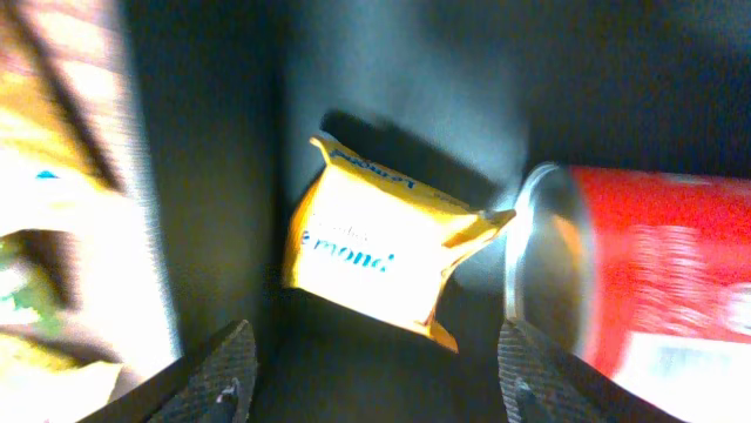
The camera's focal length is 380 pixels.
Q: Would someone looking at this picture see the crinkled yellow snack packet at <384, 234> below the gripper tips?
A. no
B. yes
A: A. no
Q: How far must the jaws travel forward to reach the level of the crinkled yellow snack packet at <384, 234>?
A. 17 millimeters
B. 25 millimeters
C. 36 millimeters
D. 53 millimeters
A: C. 36 millimeters
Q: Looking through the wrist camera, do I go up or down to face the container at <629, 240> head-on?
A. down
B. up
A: B. up
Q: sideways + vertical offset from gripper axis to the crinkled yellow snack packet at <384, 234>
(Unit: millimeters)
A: 4 millimeters right / 13 millimeters up
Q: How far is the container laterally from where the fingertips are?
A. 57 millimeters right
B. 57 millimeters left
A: A. 57 millimeters right
